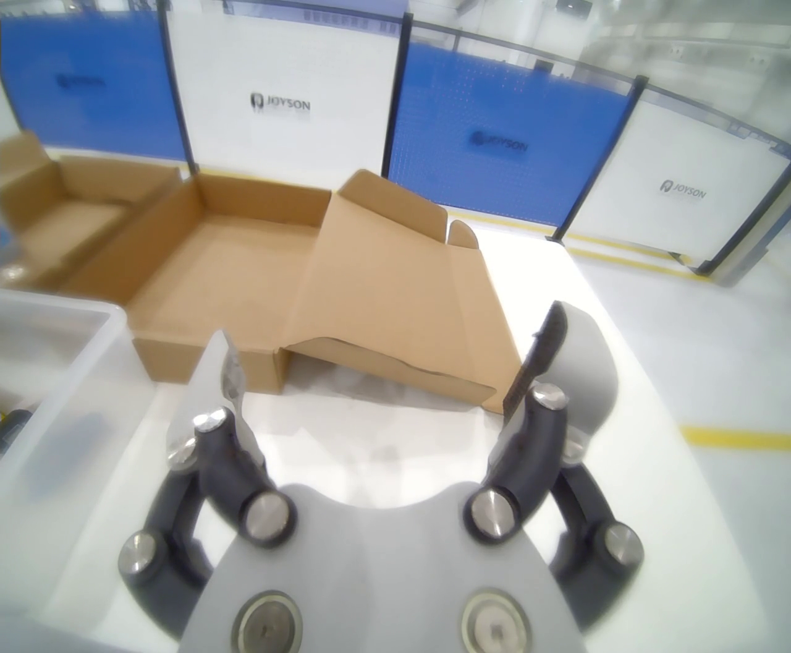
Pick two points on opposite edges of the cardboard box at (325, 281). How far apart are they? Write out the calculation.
Real size: about 49.2 cm
Edges: (89, 262), (496, 296)
Apparent size = sqrt((496 - 89)^2 + (296 - 262)^2) = 408 px
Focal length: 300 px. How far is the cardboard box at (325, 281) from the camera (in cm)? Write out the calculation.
Depth = focal length * real size / apparent size = 300 * 49.2 / 408 = 36.2 cm
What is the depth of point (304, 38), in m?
1.71
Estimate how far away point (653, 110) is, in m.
1.84
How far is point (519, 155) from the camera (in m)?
2.08
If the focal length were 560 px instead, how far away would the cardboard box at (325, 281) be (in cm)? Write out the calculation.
Depth = focal length * real size / apparent size = 560 * 49.2 / 408 = 67.5 cm
